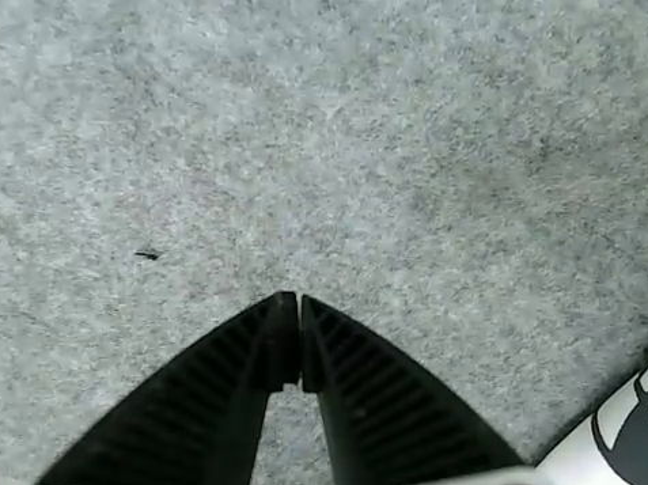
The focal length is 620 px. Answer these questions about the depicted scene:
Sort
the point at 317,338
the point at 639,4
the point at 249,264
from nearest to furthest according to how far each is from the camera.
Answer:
the point at 317,338 < the point at 639,4 < the point at 249,264

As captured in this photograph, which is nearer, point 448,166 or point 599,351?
point 448,166

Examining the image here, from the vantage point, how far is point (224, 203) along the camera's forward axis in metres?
0.182

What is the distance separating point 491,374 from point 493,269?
40 millimetres

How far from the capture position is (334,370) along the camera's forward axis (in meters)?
0.107

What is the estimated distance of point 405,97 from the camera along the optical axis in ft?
0.555

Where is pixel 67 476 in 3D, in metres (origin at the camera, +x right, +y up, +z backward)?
(-0.033, -0.030, -0.082)

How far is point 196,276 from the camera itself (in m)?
0.193

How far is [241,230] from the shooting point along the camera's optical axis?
186mm

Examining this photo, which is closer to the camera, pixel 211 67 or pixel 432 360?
pixel 211 67

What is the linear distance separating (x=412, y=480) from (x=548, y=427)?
16.0 centimetres

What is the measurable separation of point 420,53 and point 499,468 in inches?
4.49

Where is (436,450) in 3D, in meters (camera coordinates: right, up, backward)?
(0.016, -0.029, -0.087)

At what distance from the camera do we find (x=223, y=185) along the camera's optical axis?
0.180 metres

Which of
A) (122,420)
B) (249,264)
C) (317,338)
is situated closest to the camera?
(122,420)

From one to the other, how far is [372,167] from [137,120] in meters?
0.068

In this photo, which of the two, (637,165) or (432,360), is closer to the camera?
(637,165)

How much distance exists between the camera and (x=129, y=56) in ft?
0.536

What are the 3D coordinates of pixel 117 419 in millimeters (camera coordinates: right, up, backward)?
(-31, -26, -93)

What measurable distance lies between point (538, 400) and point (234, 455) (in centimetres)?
15.0

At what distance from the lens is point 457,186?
18.1cm

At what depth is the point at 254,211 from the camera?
0.184 metres

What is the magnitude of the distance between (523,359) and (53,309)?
154mm
